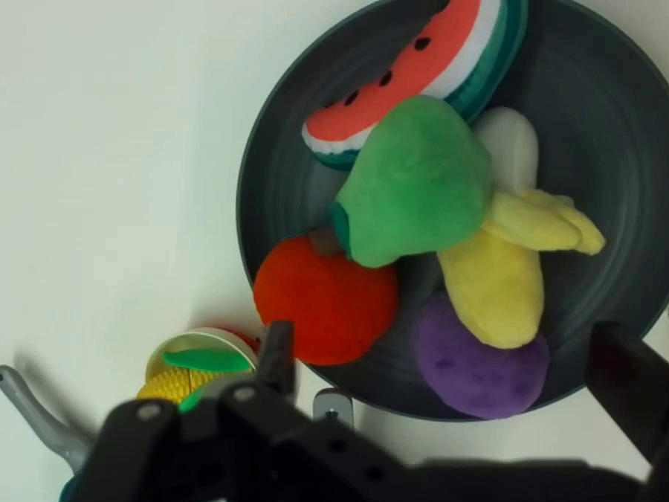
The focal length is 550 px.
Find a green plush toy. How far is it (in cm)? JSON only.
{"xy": [409, 207], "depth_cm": 22.3}
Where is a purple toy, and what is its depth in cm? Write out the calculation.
Location: (485, 380)
Edges: (413, 334), (541, 390)
Apparent size = sqrt((541 - 413)**2 + (390 - 334)**2) = 140 px
Actual size ~ 7.7 cm
Depth = focal length * actual size / apparent size = 550 * 7.7 / 140 = 30.2 cm
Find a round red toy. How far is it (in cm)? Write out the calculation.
Location: (317, 291)
Edges: (255, 282), (388, 327)
Apparent size = sqrt((388 - 255)**2 + (327 - 282)**2) = 140 px
Actual size ~ 7.9 cm
Depth = focal length * actual size / apparent size = 550 * 7.9 / 140 = 31.0 cm
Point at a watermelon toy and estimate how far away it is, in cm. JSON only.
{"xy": [452, 65], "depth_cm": 24.8}
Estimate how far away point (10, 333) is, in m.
0.420
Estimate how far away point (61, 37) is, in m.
0.341
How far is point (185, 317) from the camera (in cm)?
39.3
